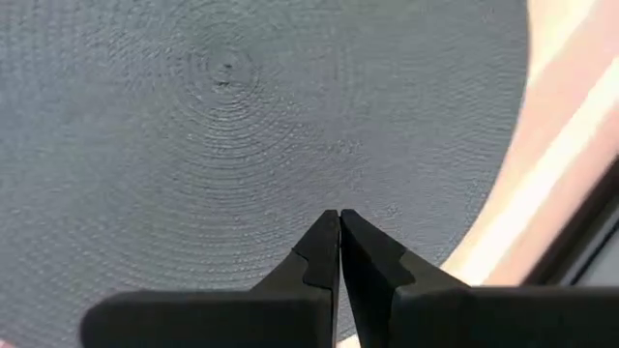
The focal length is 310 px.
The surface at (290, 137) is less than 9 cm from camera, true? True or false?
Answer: false
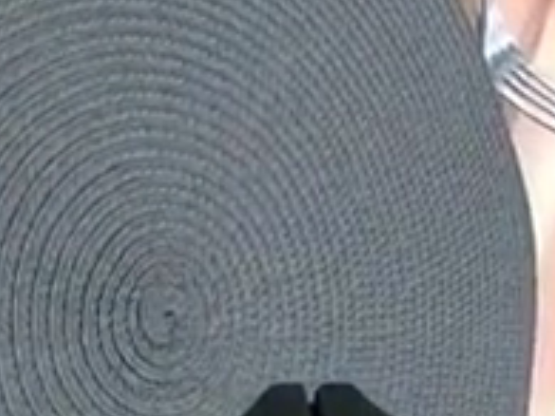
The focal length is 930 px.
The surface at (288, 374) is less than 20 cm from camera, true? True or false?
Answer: false
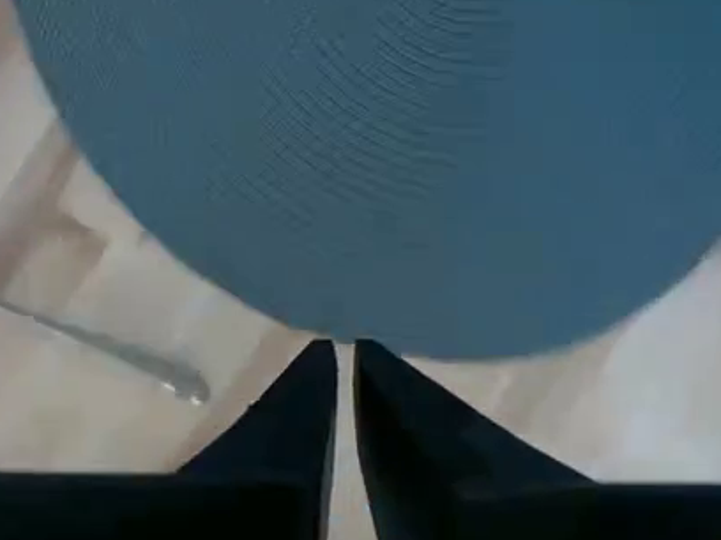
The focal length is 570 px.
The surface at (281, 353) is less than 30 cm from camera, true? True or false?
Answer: true
